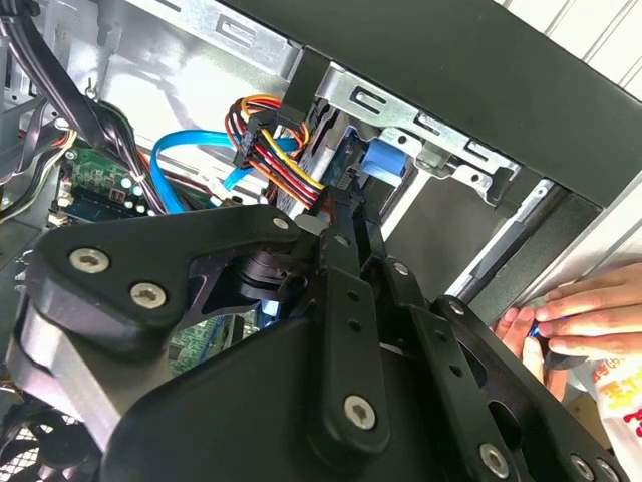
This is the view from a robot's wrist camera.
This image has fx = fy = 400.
Along the viewing direction, how far away is point (89, 320)? A rough figure will do. Depth: 6 cm.
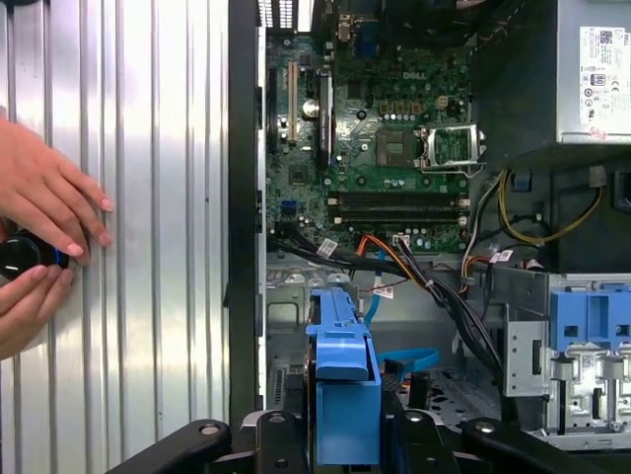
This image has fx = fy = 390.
Along the viewing direction, how far away is point (127, 363)? A rough figure will do. Depth: 45 cm.
